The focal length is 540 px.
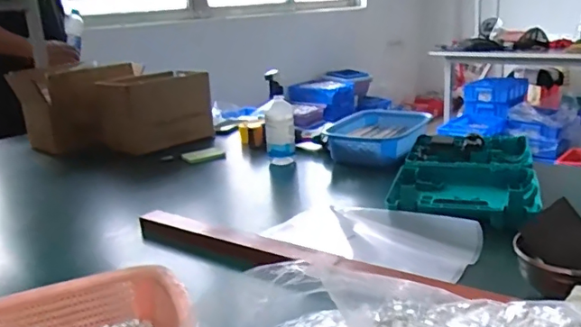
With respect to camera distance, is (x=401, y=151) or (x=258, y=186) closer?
(x=401, y=151)

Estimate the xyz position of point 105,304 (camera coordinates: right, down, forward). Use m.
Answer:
(-0.220, 0.169, 0.646)

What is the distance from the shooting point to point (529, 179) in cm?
96.1

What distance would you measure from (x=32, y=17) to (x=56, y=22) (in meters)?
0.40

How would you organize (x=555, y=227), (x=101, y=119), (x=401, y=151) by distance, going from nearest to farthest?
(x=555, y=227) → (x=401, y=151) → (x=101, y=119)

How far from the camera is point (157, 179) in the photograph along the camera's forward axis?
1.42 metres

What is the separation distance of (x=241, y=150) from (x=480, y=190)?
0.72 m

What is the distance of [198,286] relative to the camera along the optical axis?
951 mm

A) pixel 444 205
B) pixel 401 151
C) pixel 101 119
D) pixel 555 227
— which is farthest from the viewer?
pixel 101 119

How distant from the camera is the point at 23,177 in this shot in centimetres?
142.9

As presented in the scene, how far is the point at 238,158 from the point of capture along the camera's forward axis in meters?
1.43

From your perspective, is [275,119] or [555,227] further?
[275,119]

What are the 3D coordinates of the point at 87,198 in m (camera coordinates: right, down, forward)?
(-0.527, 0.092, 1.415)

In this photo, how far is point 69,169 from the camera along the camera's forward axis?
1.46m

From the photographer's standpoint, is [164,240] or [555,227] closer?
[555,227]

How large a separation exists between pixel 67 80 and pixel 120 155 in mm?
249

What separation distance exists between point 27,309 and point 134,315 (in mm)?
116

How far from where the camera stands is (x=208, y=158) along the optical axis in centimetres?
138.1

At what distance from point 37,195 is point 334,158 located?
767 mm

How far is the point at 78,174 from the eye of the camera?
144.8cm

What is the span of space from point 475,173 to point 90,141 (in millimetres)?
1032

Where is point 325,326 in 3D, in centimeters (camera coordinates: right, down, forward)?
(3.1, 14.6, 47.7)

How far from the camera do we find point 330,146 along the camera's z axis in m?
1.27
